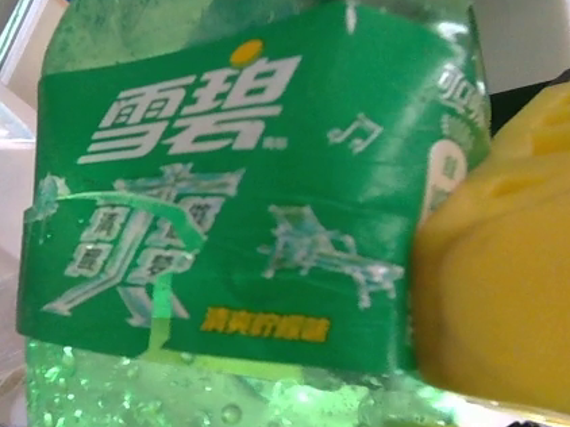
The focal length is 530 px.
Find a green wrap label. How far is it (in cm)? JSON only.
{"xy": [235, 187], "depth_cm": 5.8}
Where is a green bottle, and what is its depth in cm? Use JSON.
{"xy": [262, 106], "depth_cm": 5.8}
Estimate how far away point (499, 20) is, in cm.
11.6
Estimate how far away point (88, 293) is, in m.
0.066
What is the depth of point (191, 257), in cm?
6.1
